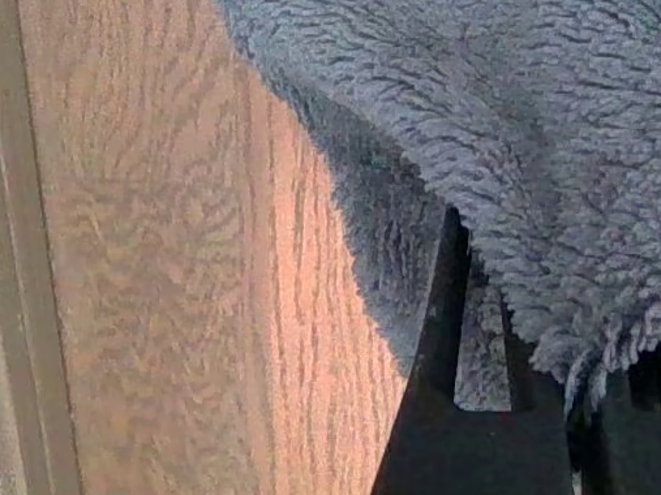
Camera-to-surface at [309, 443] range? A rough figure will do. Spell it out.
Fifty-eight centimetres.
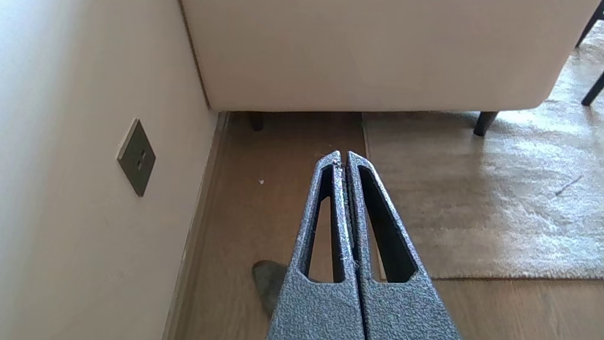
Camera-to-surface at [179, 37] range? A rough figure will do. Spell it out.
Seventy-six centimetres.
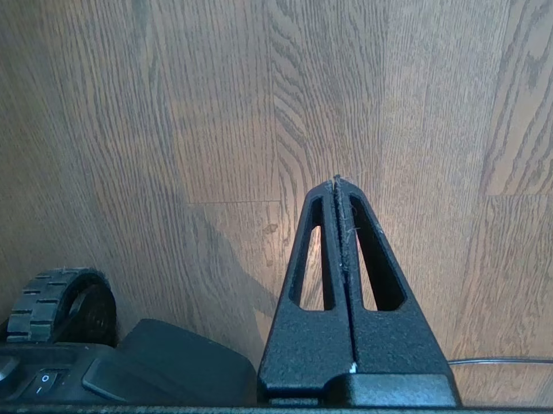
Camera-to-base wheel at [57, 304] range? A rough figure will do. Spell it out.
Forty-five centimetres.
